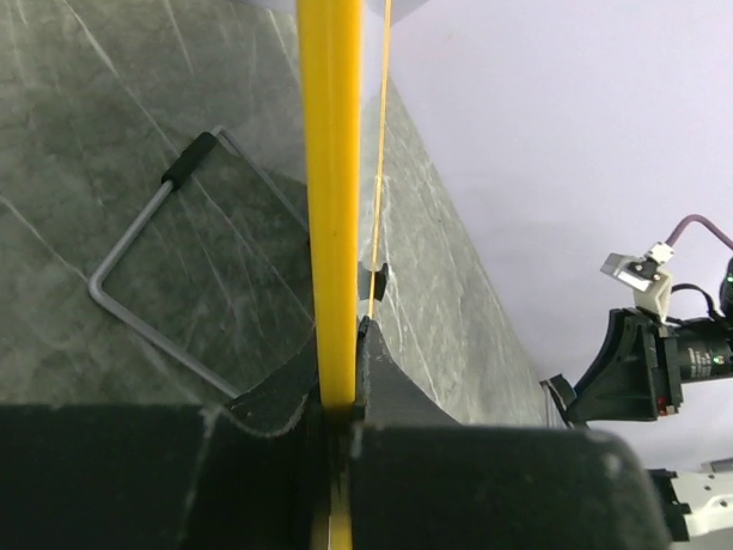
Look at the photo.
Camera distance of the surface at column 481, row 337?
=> 64.2 cm
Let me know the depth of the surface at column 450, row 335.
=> 54.0 cm
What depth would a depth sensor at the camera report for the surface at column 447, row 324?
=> 54.6 cm
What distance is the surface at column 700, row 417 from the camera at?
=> 85.4 cm
